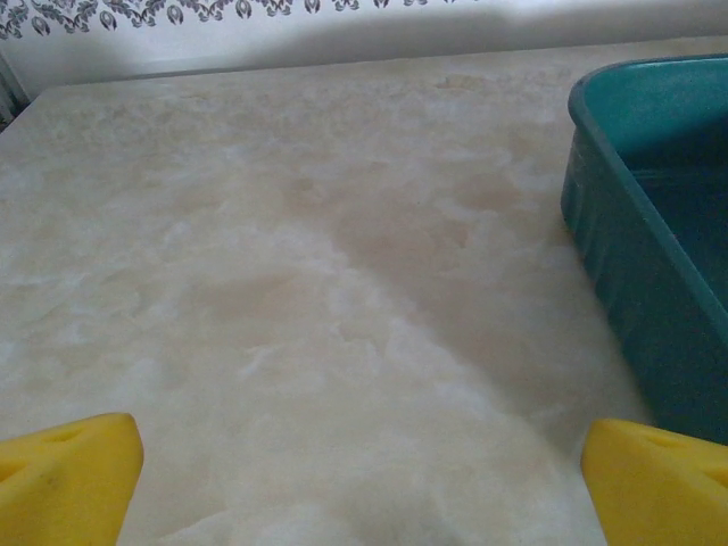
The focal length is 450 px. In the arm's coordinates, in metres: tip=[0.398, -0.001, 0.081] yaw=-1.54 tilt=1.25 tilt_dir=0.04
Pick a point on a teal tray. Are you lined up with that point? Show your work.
Teal tray: at (643, 275)
Going straight down, the gripper lands at: (366, 535)
Offset right in the image: about 0.092 m
Offset up in the image: about 0.061 m
Image right, in the arm's axes = (cos(yaw), sin(yaw)) = (cos(-1.54), sin(-1.54)) = (0.031, -1.000)
Image up, in the arm's axes = (-sin(yaw), cos(yaw)) = (1.000, 0.031)
Move = offset right * image right + offset up * image up = 0.092 * (0.031, -1.000) + 0.061 * (1.000, 0.031) = (0.064, -0.090) m
Target = tip + move = (0.398, -0.001) + (0.064, -0.090) = (0.462, -0.091) m
Length of the move = sqrt(0.064^2 + (-0.090)^2) = 0.110 m
Lined up (within 0.02 m)? 0.110 >= 0.02, so no
